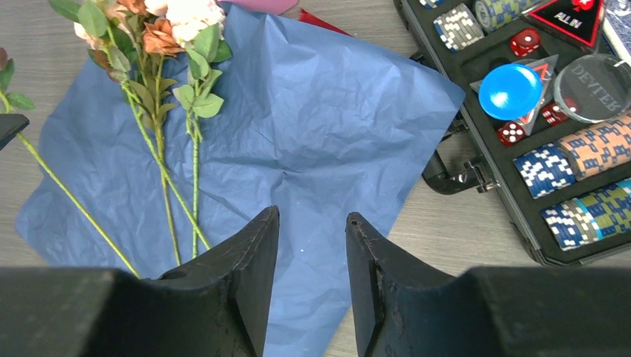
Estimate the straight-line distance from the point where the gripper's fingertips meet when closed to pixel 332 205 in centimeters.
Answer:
24.0

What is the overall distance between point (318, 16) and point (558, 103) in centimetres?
28.2

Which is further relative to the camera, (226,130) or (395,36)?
(226,130)

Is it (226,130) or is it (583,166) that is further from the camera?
(226,130)

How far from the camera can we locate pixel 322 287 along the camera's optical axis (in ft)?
1.29

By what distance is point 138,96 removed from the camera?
45.2 centimetres

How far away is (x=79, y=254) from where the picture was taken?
0.50m

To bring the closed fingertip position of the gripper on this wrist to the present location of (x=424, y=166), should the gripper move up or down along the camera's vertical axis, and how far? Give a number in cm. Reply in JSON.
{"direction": "up", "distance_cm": 3.1}

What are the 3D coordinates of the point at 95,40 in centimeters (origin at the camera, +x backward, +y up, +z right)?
(-45.2, 19.8, -31.5)

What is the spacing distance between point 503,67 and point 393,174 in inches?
5.75

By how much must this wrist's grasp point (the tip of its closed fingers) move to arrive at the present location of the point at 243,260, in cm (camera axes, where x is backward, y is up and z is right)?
(6.5, -0.4, -1.6)

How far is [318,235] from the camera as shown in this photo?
0.39 m

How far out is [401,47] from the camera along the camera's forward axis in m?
0.38

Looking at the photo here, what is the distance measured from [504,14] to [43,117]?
0.69 m

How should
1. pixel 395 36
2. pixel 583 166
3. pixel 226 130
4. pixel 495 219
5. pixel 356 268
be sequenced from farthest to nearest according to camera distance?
pixel 226 130, pixel 395 36, pixel 495 219, pixel 583 166, pixel 356 268

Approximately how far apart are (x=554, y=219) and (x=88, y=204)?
1.950 ft

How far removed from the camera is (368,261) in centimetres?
8.5

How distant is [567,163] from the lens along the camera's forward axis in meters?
0.28

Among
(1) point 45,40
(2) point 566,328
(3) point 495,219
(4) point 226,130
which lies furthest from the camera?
(1) point 45,40

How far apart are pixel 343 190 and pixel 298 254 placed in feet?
0.33

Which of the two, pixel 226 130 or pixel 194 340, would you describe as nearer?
pixel 194 340

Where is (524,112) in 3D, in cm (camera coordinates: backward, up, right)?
(-28.6, 6.0, 18.7)

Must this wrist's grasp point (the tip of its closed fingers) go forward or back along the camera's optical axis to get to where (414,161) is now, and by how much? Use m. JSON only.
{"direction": "forward", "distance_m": 0.197}

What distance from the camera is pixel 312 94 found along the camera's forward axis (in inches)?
13.83

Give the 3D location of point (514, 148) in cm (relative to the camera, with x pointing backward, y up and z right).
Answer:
(-29.4, 2.9, 18.2)

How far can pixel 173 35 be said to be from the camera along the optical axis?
40.8 centimetres

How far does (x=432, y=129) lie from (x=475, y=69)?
0.07 metres
